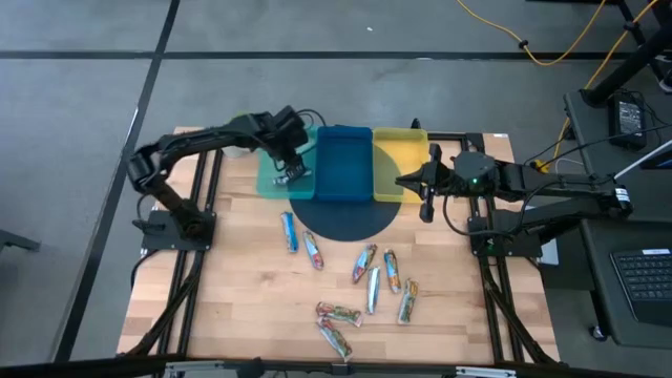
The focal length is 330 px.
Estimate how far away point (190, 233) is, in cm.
95.5
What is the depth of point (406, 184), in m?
0.797
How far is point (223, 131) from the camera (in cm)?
74.9
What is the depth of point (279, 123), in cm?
82.9
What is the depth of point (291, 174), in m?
0.916
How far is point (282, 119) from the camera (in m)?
0.822
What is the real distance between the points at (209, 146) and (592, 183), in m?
0.808
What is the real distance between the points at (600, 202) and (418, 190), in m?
0.374
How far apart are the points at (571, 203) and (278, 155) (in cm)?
73.6
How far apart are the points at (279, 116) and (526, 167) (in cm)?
56.5
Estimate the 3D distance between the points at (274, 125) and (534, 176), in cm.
59.2
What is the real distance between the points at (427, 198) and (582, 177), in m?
0.310
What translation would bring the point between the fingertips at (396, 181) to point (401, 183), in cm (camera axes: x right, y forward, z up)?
0.9, -1.8, -0.5
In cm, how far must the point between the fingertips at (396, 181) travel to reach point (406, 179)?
2.7
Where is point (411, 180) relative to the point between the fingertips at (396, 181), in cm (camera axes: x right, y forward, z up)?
3.5, -0.8, 0.2
